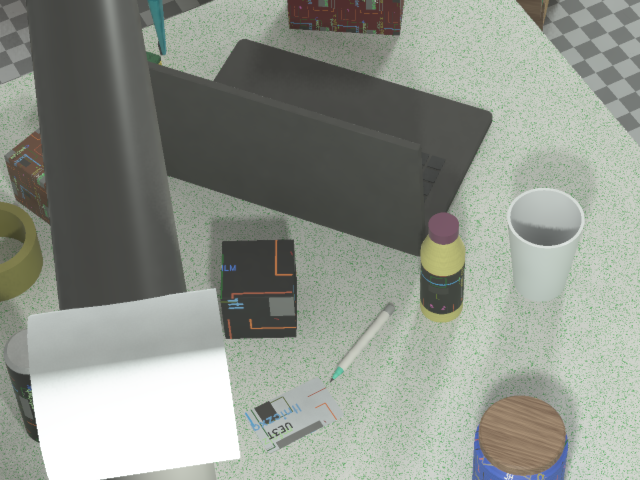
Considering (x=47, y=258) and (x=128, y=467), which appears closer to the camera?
(x=128, y=467)

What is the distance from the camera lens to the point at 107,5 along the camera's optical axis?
118.0 centimetres

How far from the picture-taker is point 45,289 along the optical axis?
192.2cm

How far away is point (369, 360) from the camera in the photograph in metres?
1.853

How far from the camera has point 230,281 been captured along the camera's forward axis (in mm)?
1830

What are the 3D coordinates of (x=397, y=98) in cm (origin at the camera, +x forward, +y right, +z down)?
(205.2, 8.7, -15.9)

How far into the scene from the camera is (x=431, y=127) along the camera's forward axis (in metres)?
2.024

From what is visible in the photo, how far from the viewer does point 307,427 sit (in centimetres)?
180.6

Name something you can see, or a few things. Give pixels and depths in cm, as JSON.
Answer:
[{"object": "jar", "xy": [520, 441], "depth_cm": 166.2}, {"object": "cup", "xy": [543, 228], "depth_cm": 188.3}]

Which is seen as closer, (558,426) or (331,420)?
(558,426)

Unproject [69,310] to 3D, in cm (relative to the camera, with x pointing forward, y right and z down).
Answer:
(100.8, -13.8, 3.9)

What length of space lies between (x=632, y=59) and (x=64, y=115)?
2.162 m

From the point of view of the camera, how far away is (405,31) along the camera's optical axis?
2.131 m

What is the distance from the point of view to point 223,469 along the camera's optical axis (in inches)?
70.15

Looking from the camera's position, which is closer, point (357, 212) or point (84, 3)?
point (84, 3)

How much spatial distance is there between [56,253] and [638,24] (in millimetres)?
2283

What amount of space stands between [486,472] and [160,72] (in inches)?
20.38

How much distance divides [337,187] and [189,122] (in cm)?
16.8
